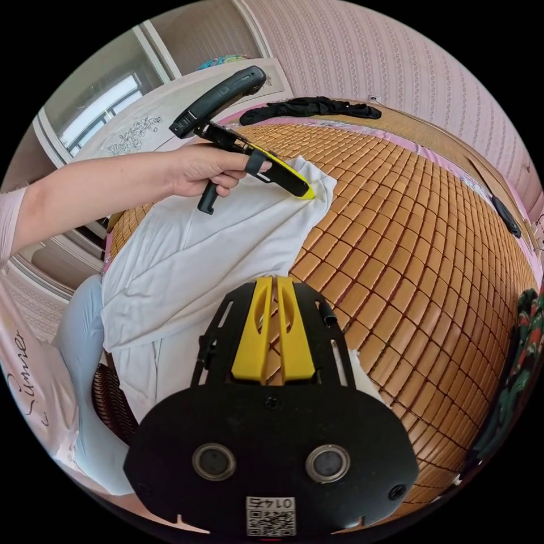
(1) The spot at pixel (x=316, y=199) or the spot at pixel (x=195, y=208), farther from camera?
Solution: the spot at pixel (x=195, y=208)
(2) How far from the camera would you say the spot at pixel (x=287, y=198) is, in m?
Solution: 0.280 m
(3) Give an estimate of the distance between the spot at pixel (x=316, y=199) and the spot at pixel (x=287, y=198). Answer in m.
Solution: 0.055 m
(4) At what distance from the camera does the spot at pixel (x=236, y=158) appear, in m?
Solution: 0.158 m
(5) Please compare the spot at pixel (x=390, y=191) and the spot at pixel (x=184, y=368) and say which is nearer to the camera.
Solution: the spot at pixel (x=184, y=368)
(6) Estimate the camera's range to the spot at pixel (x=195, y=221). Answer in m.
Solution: 0.320 m
